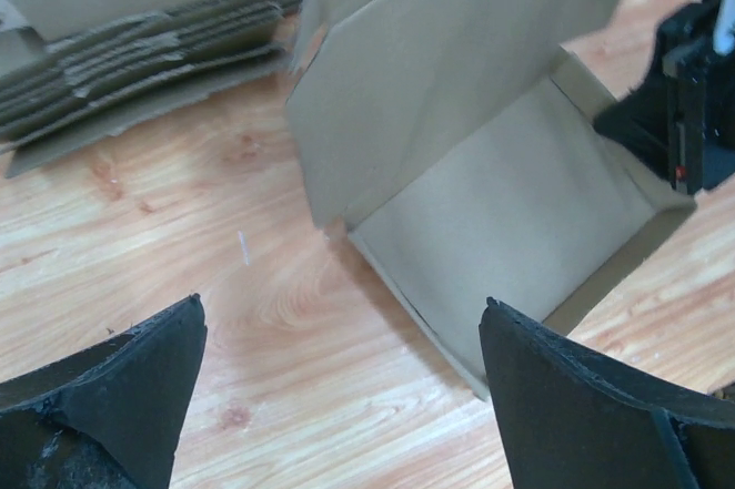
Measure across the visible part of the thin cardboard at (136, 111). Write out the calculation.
Actual span ≈ 16.5 cm
Endpoints: (11, 162), (283, 53)
Span in pixels = sqrt((283 - 11)^2 + (162 - 53)^2) = 293 px
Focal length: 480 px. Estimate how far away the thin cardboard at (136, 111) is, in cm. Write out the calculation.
Distance = focal length * actual span / span in pixels = 480 * 16.5 / 293 = 27.0 cm
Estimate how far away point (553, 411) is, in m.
0.098
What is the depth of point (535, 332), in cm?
11.3
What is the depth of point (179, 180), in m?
0.307
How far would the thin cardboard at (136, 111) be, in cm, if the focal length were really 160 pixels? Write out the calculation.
Distance = focal length * actual span / span in pixels = 160 * 16.5 / 293 = 9.0 cm
